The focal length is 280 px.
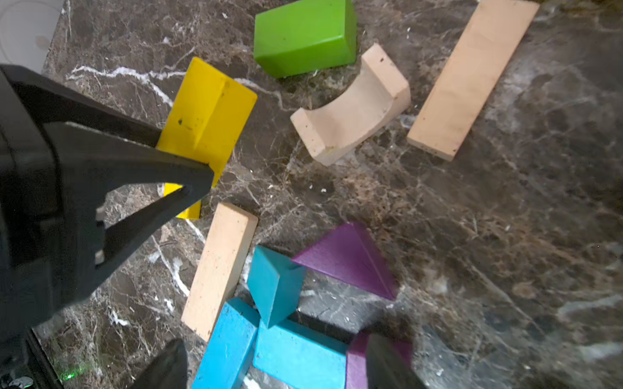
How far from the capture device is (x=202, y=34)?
238 mm

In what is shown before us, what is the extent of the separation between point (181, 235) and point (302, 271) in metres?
0.114

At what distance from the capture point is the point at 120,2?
286 millimetres

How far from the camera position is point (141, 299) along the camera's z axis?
0.240m

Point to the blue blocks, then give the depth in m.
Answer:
[299, 360], 0.171 m

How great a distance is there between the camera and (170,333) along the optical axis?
0.738ft

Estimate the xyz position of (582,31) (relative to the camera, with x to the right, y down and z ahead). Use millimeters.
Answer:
(127, -73, 152)

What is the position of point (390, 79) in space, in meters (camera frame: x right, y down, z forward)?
(0.039, -0.055, 0.150)

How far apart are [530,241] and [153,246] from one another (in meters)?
0.262

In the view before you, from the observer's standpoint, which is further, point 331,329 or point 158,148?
point 331,329

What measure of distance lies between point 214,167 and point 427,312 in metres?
0.138

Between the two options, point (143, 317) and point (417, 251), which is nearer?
point (417, 251)

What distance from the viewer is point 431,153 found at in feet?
0.541

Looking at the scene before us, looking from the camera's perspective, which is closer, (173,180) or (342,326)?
(173,180)

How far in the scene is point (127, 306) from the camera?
0.245 meters

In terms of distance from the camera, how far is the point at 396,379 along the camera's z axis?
0.078m

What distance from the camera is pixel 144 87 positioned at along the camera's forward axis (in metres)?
0.261

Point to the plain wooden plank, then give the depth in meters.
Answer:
(474, 74), 0.152 meters

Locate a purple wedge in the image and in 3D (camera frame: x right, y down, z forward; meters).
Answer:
(351, 259), at (0.019, 0.031, 0.149)

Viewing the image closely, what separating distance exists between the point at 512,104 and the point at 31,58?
58.4 centimetres
